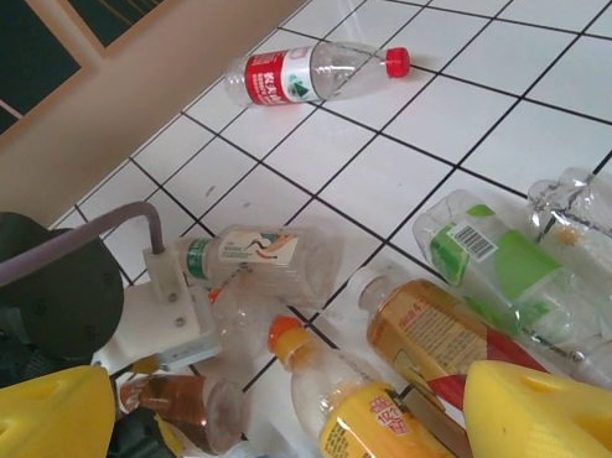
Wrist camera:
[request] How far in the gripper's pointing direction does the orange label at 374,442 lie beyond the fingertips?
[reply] 0.13 metres.
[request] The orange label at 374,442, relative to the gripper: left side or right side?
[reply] Right, as far as I can tell.
